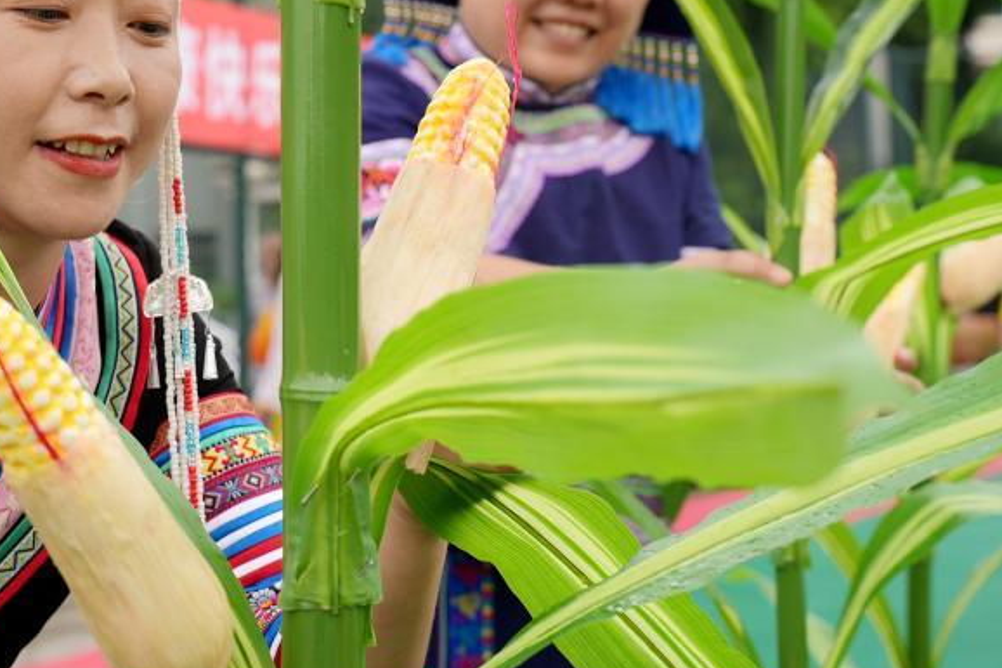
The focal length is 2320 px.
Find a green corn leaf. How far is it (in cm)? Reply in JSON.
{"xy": [612, 379], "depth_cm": 84.3}
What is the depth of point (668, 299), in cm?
83.9
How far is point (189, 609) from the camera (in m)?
0.961
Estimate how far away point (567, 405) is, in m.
0.855
